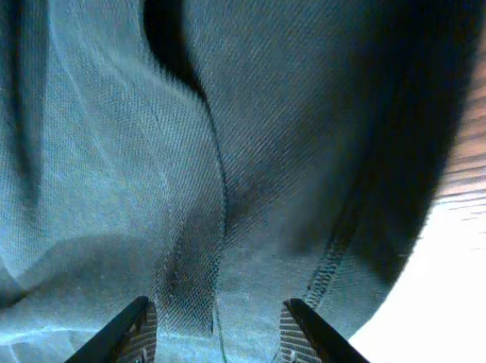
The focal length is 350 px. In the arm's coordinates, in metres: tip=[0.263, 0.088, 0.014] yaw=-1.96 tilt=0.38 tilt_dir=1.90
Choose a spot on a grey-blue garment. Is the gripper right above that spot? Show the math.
Grey-blue garment: at (179, 152)
Spot straight below the gripper: (233, 267)
Offset right in the image ~ -0.018 m
Offset up in the image ~ 0.036 m
Image right, in the arm's axes = (cos(yaw), sin(yaw)) = (cos(-1.96), sin(-1.96)) = (-0.379, -0.925)
Image up, in the arm's axes = (-sin(yaw), cos(yaw)) = (0.925, -0.379)
Move = offset right * image right + offset up * image up = -0.018 * (-0.379, -0.925) + 0.036 * (0.925, -0.379) = (0.040, 0.003) m
Target = tip + move = (0.263, 0.088) + (0.040, 0.003) = (0.303, 0.091) m
Length of the move = sqrt(0.040**2 + 0.003**2) = 0.040 m
Lined up (within 0.02 m)? 0.040 >= 0.02, so no
